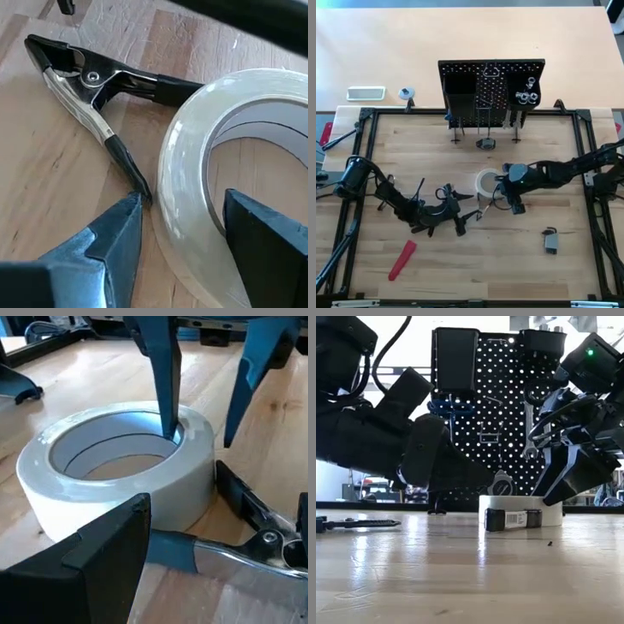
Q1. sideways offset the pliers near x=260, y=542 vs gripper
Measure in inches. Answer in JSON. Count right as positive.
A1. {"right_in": 0.6}

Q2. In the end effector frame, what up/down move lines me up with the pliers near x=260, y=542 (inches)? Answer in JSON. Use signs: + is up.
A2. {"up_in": -1.1}

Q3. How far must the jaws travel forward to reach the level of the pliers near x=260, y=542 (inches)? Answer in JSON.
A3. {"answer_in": 0.7}

